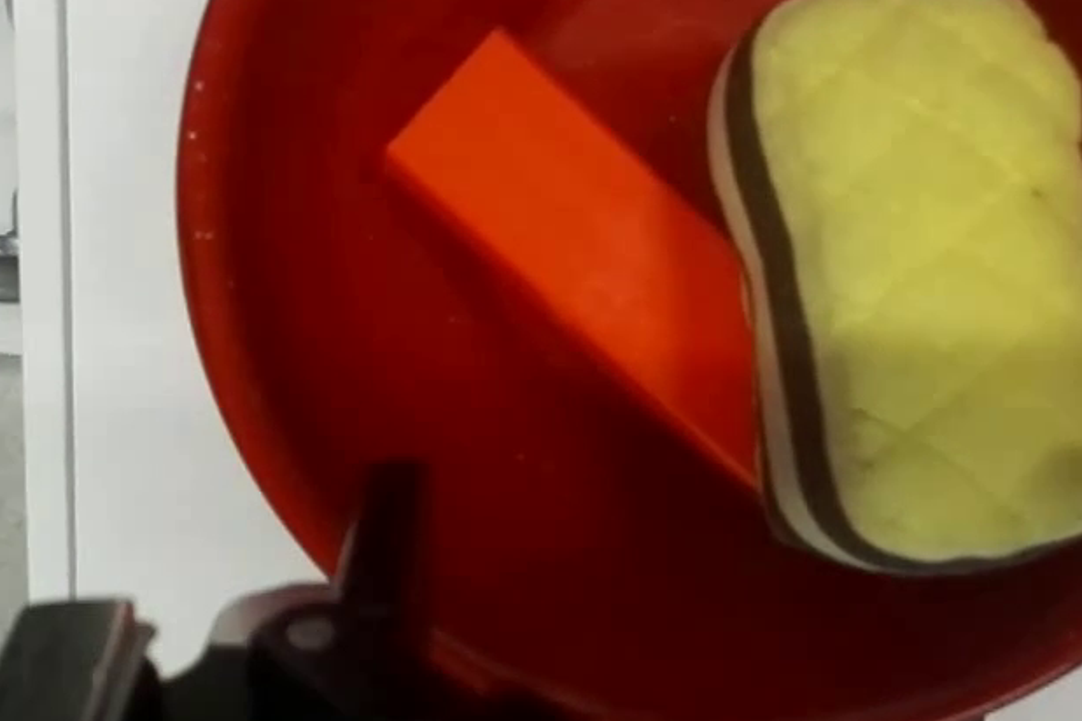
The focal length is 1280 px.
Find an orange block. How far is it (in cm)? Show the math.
Position in the image: (527, 175)
Edges: (562, 326), (679, 199)
Apparent size = √((679 − 562)² + (326 − 199)²) = 173 px
True size ≈ 2.8 cm
Depth = focal length × true size ÷ apparent size = 1280 × 2.8 ÷ 173 = 20.7 cm
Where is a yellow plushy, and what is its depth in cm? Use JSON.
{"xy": [900, 179], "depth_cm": 17.5}
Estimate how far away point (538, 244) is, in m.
0.210
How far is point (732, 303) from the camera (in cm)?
21.0
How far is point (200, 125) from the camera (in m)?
0.184
